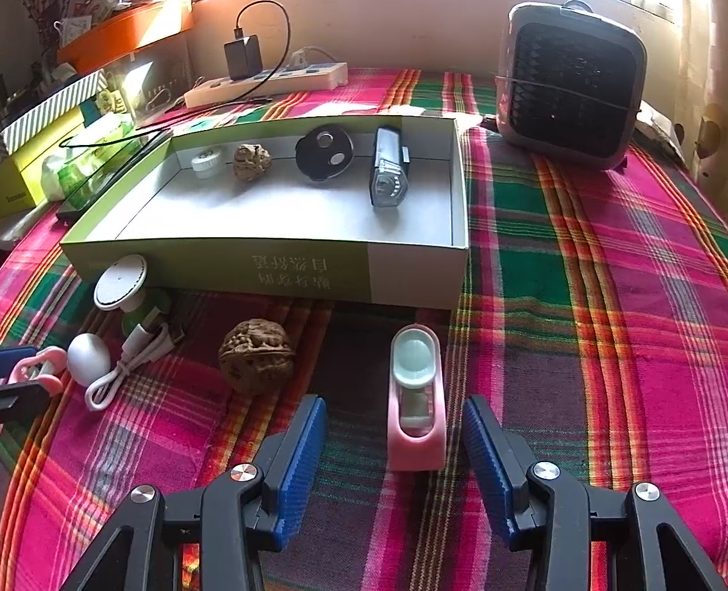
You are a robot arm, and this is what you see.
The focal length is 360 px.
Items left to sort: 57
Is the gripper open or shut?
The gripper is open.
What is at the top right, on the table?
A grey appliance with a dark grille
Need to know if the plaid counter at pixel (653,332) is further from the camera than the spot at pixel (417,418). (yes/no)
Yes
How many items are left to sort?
57 items
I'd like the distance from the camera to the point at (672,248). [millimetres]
175
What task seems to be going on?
The gripper seems to be about to pick up a small pink and pale green item, perhaps to sort it into the box.
